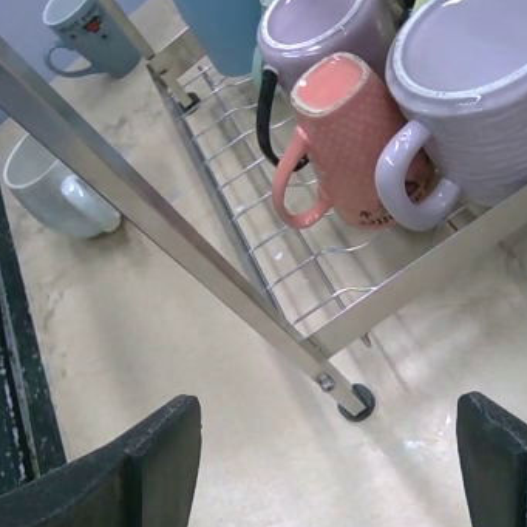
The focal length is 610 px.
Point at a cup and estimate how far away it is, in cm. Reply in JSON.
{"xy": [65, 204], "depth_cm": 51.6}
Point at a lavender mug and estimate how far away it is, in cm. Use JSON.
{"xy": [333, 11], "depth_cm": 35.9}
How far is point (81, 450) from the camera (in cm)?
47.7
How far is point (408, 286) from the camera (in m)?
0.336
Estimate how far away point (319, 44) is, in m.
0.349
